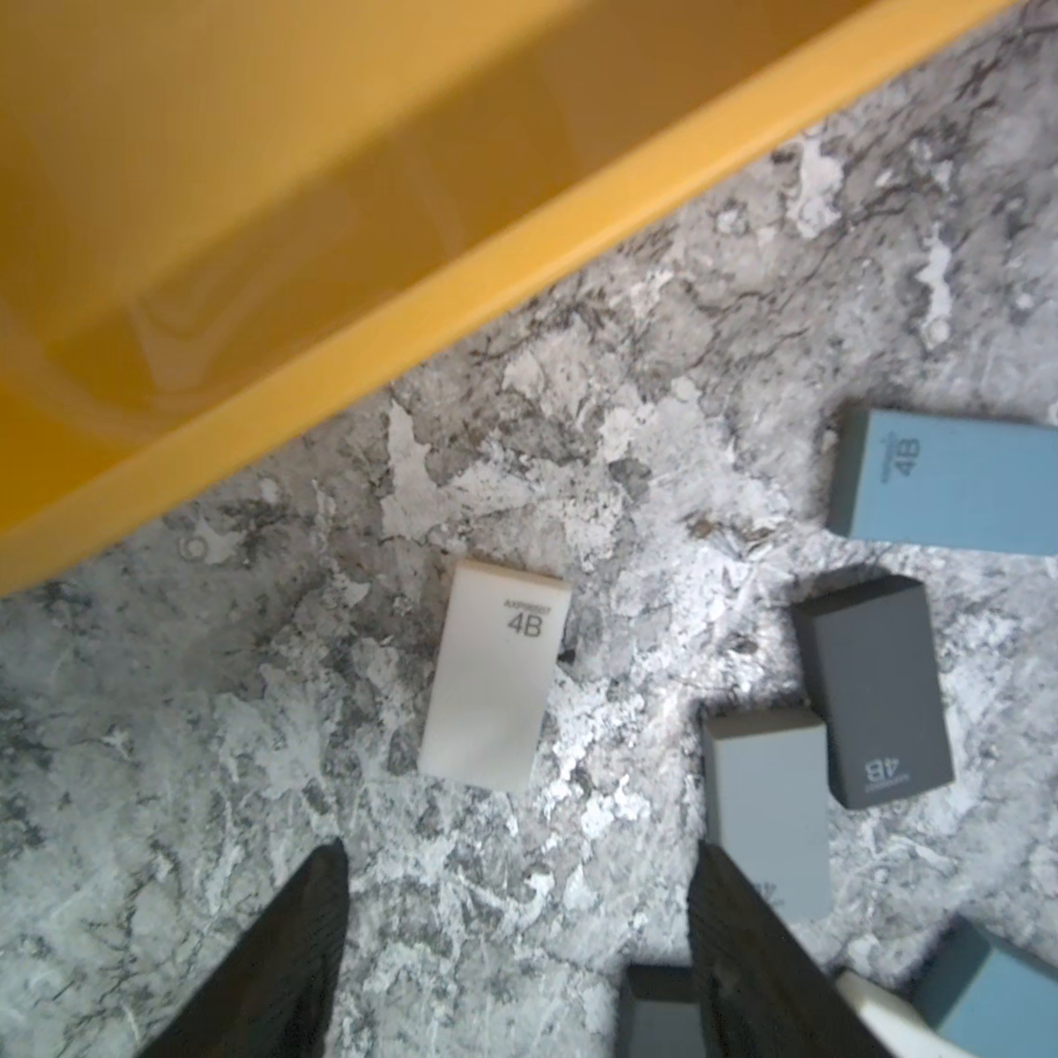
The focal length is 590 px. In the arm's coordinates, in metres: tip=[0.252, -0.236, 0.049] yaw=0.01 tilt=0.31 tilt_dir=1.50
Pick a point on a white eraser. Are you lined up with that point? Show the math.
White eraser: pixel (497, 677)
Spot straight below the gripper: (502, 766)
Offset right in the image: about -0.001 m
Offset up in the image: about 0.019 m
Image right, in the arm's axes = (cos(yaw), sin(yaw)) = (cos(0.01), sin(0.01)) = (1.000, 0.010)
Image up, in the arm's axes = (-sin(yaw), cos(yaw)) = (-0.010, 1.000)
Move = offset right * image right + offset up * image up = -0.001 * (1.000, 0.010) + 0.019 * (-0.010, 1.000) = (-0.001, 0.019) m
New position = tip + move = (0.252, -0.236) + (-0.001, 0.019) = (0.251, -0.217) m
Length of the move = sqrt((-0.001)^2 + 0.019^2) = 0.019 m
Lined up (within 0.02 m)? 0.019 < 0.02, so yes
